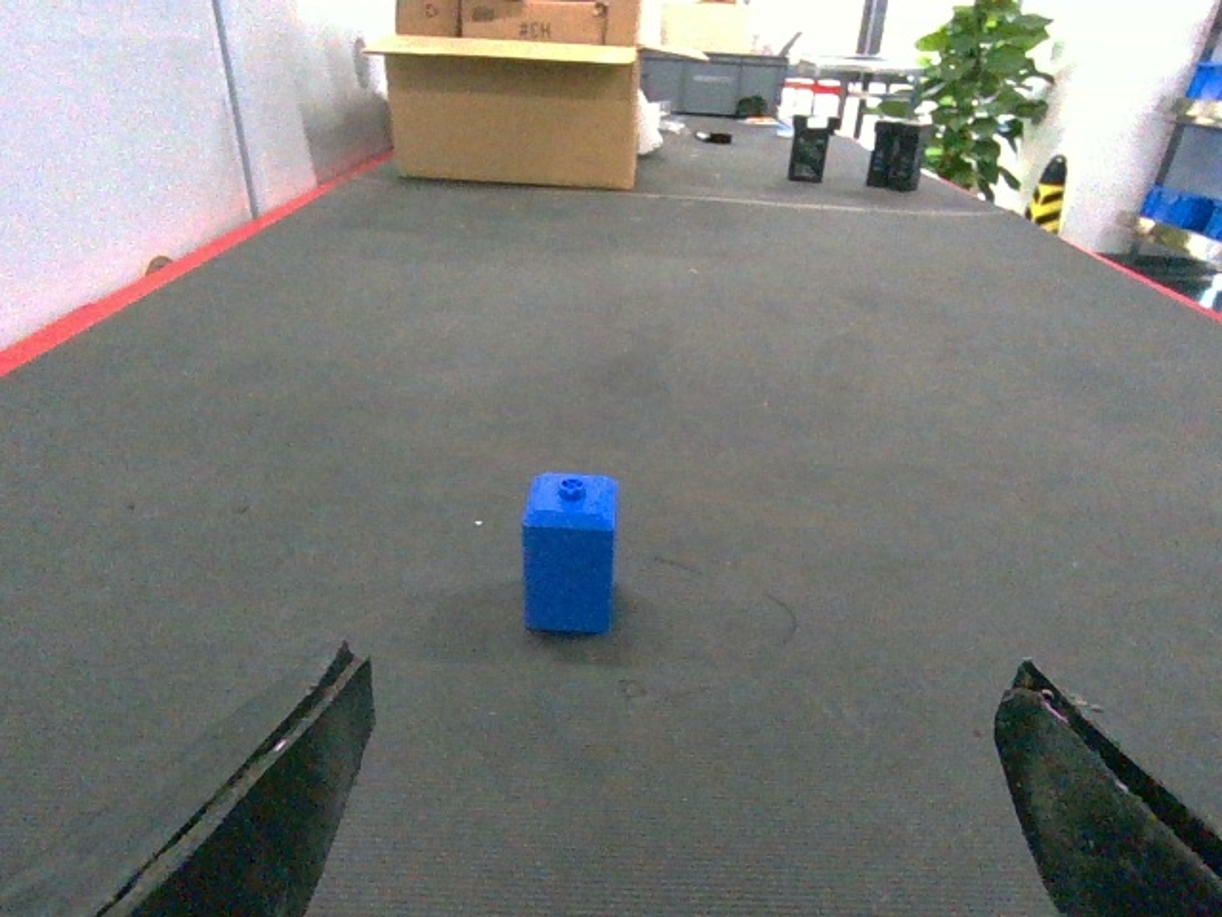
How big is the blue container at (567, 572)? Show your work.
Physical span ≈ 8.1 cm
Edge pixels: (565, 631), (572, 474)
Apparent span = sqrt((572 - 565)^2 + (631 - 474)^2) = 157 px
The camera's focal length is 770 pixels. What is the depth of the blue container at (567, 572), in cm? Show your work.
Distance = focal length * physical span / apparent span = 770 * 8.1 / 157 = 39.7 cm
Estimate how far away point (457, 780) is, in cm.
32.2
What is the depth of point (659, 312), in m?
0.853
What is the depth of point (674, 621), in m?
0.411
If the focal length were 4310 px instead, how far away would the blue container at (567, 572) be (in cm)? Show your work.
Distance = focal length * physical span / apparent span = 4310 * 8.1 / 157 = 222.4 cm
